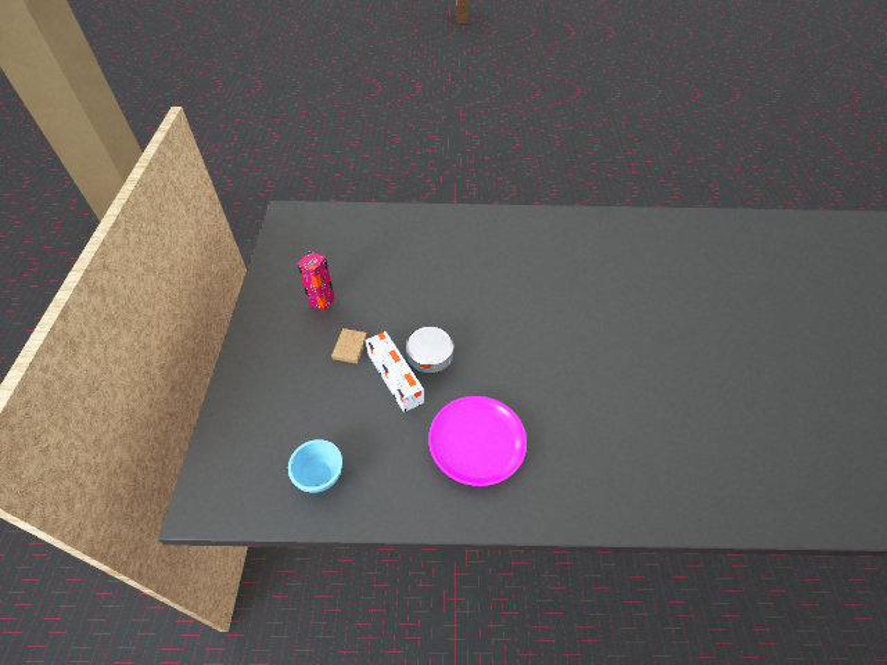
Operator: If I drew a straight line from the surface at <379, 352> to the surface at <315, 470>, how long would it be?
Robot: ~220 mm
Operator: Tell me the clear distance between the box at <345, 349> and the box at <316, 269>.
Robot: ~67 mm
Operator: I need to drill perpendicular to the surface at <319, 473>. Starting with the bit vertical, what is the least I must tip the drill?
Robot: ~0 degrees
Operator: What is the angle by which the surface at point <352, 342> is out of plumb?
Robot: ~89 degrees
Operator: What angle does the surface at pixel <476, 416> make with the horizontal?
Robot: ~1 degree
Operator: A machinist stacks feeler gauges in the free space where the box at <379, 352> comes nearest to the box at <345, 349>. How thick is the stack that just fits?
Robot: ~13 mm
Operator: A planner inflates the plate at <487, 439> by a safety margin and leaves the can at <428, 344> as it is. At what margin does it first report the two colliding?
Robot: ~71 mm
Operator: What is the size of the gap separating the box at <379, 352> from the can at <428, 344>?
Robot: ~16 mm
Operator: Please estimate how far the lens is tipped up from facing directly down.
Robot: ~38 degrees
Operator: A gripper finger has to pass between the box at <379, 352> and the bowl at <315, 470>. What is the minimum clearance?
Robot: ~128 mm
